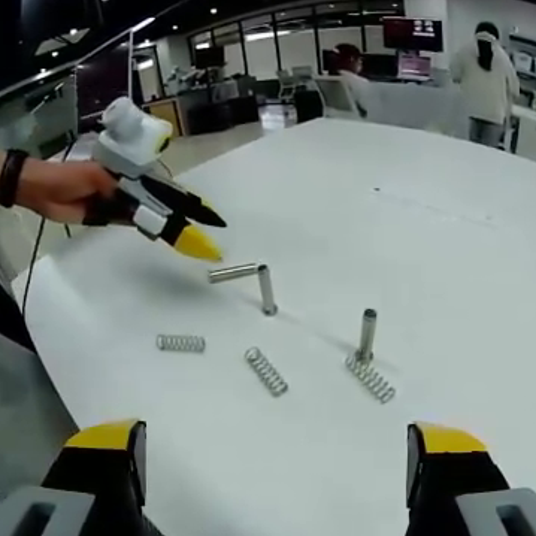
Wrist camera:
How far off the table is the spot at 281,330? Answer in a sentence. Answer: Measured up from the table, the spot at 281,330 is at 0.0 centimetres.
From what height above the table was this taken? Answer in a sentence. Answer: The lens's height over the table is 23.8 centimetres.
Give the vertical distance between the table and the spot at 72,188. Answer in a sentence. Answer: Relative to the table, the height of the spot at 72,188 is 16.6 centimetres.
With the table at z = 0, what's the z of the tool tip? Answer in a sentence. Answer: The fingertips are 11.0 centimetres off the table.
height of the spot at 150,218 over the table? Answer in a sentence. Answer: Measured up from the table, the spot at 150,218 is at 11.6 centimetres.
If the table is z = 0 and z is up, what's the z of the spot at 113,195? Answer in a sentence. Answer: Measured up from the table, the spot at 113,195 is at 14.3 centimetres.
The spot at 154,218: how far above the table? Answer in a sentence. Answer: The spot at 154,218 is 11.5 centimetres above the table.
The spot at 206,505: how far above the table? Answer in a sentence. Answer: Measured up from the table, the spot at 206,505 is at 0.0 centimetres.
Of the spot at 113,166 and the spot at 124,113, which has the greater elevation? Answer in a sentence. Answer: Of the spot at 113,166 and the spot at 124,113, the spot at 124,113 is higher.
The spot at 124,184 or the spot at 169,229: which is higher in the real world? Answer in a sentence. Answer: The one that's higher is the spot at 124,184.
